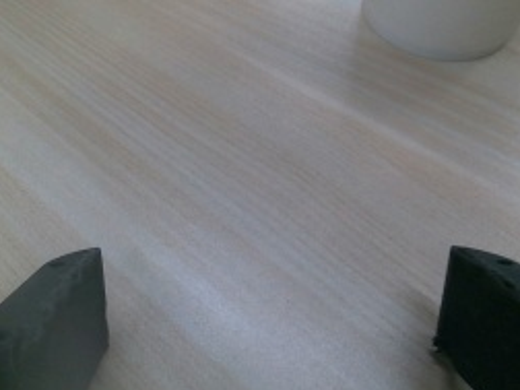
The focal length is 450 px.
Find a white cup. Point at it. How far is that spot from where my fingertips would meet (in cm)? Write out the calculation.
Where the fingertips would meet: at (270, 273), depth ≈ 11.2 cm
White cup: at (446, 29), depth ≈ 16.3 cm
Forward = object depth − fingertip depth = 16.3 − 11.2 = 5.1 cm
Right of the fingertips ≈ 6.9 cm
Down from the fingertips ≈ -8.6 cm
Distance = √(forward² + right² + down²) = √(5.1² + 6.9² + (-8.6)²) = 12.1 cm
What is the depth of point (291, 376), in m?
0.104
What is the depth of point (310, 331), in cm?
11.1
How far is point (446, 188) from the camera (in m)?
0.138
